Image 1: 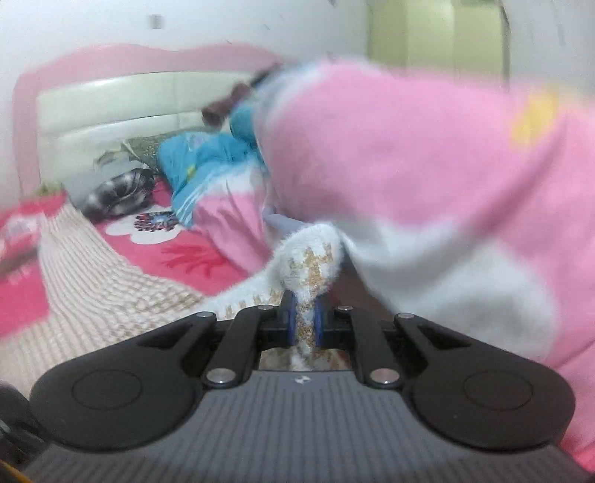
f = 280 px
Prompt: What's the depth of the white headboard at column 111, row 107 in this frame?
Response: 823 millimeters

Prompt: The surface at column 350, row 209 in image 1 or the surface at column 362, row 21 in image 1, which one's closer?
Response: The surface at column 350, row 209 in image 1

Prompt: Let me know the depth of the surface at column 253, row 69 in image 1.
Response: 1218 millimeters

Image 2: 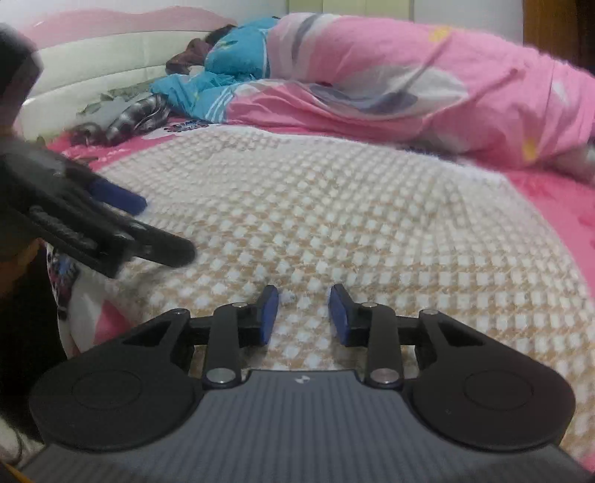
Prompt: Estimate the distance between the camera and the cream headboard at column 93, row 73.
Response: 767 millimeters

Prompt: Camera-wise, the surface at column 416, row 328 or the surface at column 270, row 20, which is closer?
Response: The surface at column 416, row 328

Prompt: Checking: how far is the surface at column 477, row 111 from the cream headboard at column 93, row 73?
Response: 1319 millimeters

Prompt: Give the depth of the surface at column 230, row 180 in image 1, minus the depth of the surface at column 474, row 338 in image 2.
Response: 407 millimeters

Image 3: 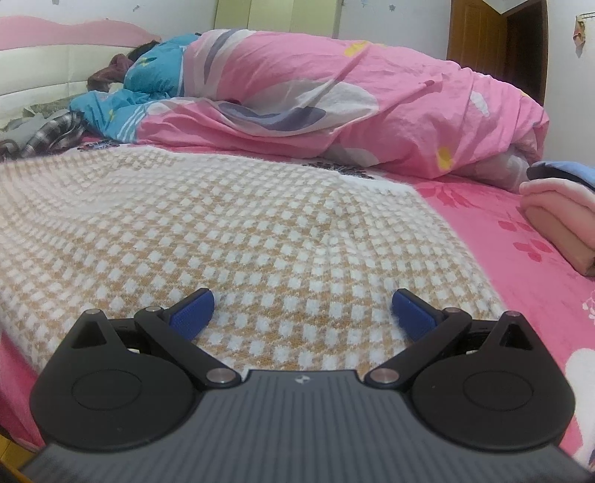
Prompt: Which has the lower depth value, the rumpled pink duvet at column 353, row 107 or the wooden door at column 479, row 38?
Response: The rumpled pink duvet

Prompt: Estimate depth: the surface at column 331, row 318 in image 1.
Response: 95 millimeters

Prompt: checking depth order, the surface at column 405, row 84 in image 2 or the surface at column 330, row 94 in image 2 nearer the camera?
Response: The surface at column 405, row 84 in image 2

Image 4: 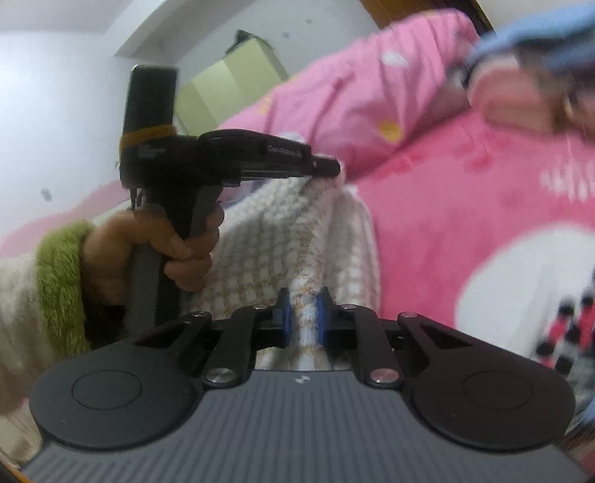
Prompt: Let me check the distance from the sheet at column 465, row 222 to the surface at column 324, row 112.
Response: 445 millimeters

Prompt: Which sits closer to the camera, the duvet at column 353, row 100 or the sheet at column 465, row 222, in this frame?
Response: The sheet

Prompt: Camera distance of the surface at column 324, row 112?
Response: 562 millimeters

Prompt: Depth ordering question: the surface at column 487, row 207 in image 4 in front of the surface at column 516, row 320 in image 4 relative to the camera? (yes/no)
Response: No

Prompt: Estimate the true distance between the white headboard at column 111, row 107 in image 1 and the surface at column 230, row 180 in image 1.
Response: 835 millimeters

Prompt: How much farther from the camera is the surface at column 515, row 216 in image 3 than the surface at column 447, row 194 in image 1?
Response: 294 millimeters

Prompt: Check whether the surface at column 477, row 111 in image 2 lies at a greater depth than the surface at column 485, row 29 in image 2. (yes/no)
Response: No

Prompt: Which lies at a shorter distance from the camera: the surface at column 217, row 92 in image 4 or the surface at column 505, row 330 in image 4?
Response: The surface at column 505, row 330 in image 4

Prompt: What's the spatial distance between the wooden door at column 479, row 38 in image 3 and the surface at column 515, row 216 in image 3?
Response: 2335 millimeters

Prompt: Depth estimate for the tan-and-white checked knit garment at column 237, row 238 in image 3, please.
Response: 168 millimeters

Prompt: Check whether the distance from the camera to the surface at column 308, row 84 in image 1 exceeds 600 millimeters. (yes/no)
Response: No

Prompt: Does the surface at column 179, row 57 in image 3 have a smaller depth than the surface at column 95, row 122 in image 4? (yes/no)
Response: Yes

